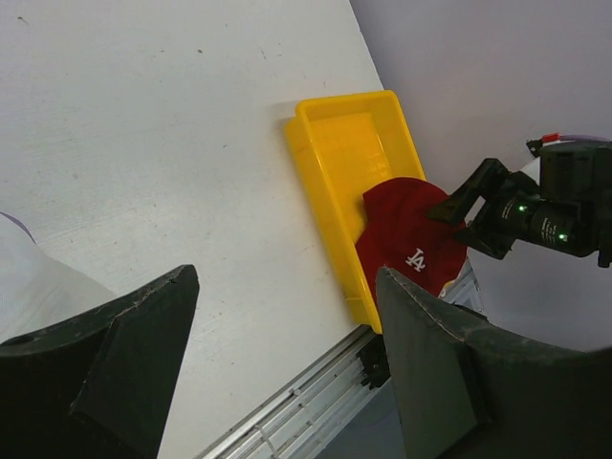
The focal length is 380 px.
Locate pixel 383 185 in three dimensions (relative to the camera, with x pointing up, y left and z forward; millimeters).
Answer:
(81, -146, 643)

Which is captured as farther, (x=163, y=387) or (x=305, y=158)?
(x=305, y=158)

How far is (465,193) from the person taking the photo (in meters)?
0.506

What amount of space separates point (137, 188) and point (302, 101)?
26.7cm

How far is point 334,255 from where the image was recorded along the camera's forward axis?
600 mm

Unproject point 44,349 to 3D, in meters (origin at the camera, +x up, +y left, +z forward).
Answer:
(-0.021, 0.046, 0.067)

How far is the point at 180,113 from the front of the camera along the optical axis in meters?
0.500

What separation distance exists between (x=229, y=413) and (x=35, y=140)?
38.7 centimetres

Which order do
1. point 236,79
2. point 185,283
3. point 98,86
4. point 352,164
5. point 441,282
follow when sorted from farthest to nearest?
point 352,164
point 441,282
point 236,79
point 98,86
point 185,283

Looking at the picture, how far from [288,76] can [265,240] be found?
288 millimetres

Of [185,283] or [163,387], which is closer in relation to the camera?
[163,387]

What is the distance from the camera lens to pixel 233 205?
52.5 centimetres

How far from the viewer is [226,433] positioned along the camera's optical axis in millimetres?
463

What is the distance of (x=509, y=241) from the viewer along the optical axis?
1.635 ft

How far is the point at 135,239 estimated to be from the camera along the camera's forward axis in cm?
44.0

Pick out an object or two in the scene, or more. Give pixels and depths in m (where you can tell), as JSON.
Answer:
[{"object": "tray", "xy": [330, 154]}, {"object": "dark red hat", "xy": [406, 244], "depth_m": 0.594}]

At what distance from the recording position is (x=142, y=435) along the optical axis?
0.327 ft

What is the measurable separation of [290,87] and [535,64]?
0.415 meters
